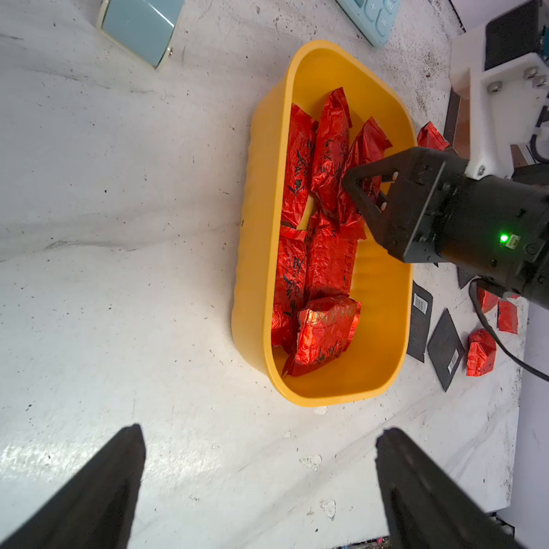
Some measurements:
Lateral offset direction of the red sachet seen at (331, 315) relative to the TCP: left or right? right
Which horizontal and vertical shift centers the end effector on the red tea bag seen at (331, 145)? right: 5.7 centimetres; up: 5.8 centimetres
Does the TCP fall short of the red tea bag seen at (331, 145) after 10 centimetres along its heading? Answer yes or no. yes
Along the tool's pointing axis, how far past the tip is the red sachet seen at (331, 315)? about 14.7 centimetres
